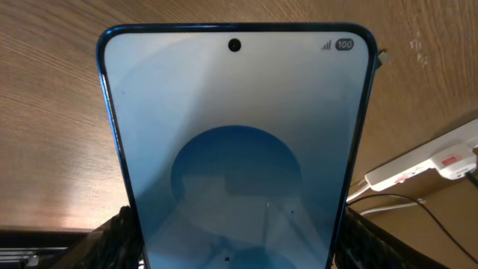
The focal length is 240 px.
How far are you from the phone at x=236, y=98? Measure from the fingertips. 5.1 cm
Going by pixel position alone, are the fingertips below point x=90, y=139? yes
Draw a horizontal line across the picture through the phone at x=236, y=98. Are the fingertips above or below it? below
